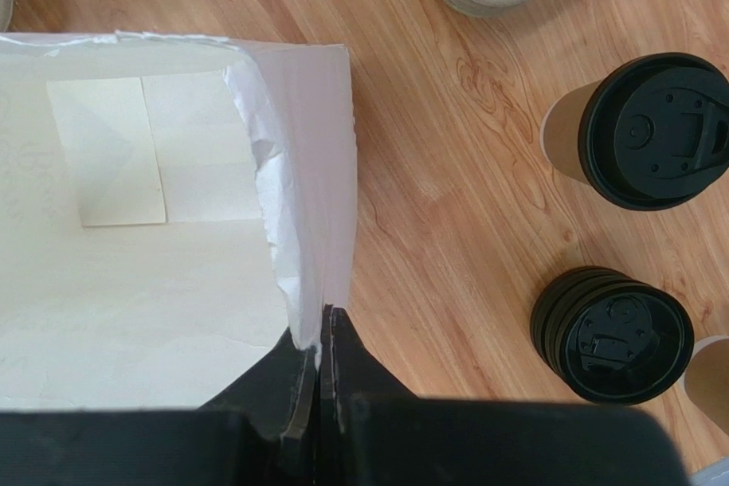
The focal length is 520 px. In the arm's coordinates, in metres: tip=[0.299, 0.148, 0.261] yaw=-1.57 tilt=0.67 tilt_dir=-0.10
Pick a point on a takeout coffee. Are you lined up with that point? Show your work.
Takeout coffee: pixel (661, 129)
Where the gripper would land if lowered straight down: (297, 209)
Error right in the image ≈ 0.201 m
Error up in the image ≈ 0.055 m
Image right, in the arm's axes = (cos(yaw), sin(yaw)) = (cos(-1.57), sin(-1.57)) = (0.001, -1.000)
Image up, in the arm's axes = (-sin(yaw), cos(yaw)) = (1.000, 0.001)
Move = error right × image right + error up × image up = 0.201 × (0.001, -1.000) + 0.055 × (1.000, 0.001) = (0.055, -0.201) m
New position = tip + move = (0.299, 0.148) + (0.055, -0.201) = (0.354, -0.053) m
Distance to move = √(0.055² + (-0.201)²) = 0.208 m
Lined up (within 0.02 m)? 0.208 ≥ 0.02, so no
